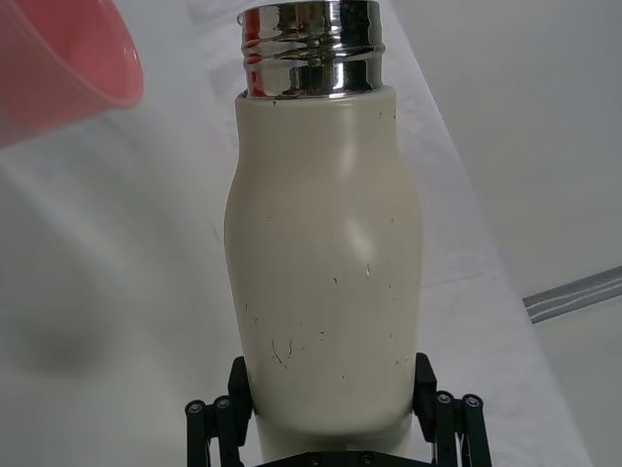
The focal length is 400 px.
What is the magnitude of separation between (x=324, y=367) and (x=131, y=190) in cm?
21.9

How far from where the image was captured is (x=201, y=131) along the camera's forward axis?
0.494 metres

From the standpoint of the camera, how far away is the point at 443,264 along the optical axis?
0.564 metres

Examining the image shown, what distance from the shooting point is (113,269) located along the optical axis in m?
0.233

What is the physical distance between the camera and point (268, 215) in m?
0.116

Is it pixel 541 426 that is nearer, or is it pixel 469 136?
pixel 541 426

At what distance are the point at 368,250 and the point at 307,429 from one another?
2.86 inches

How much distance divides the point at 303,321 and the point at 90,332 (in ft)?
0.437

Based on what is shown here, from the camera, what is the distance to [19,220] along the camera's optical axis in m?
0.184

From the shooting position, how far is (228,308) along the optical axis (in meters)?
0.370

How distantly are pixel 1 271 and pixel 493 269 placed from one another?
1.795 feet

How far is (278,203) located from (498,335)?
0.529 m

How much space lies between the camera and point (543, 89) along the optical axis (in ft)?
2.349

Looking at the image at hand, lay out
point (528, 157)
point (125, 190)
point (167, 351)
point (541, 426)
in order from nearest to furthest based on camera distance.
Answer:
point (167, 351) < point (125, 190) < point (541, 426) < point (528, 157)

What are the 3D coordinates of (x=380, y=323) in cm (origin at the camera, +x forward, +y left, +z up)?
(12.8, -2.2, -2.9)

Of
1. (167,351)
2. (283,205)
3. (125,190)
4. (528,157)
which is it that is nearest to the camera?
(283,205)

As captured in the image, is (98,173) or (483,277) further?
(483,277)

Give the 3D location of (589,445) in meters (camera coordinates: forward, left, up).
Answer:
(0.681, -0.490, -0.373)

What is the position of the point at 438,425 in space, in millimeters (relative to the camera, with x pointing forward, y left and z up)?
(140, -46, -69)

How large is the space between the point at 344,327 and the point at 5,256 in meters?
0.150

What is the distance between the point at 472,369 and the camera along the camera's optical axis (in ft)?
1.790

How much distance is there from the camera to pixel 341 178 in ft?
0.362

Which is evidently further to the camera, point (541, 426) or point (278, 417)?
point (541, 426)
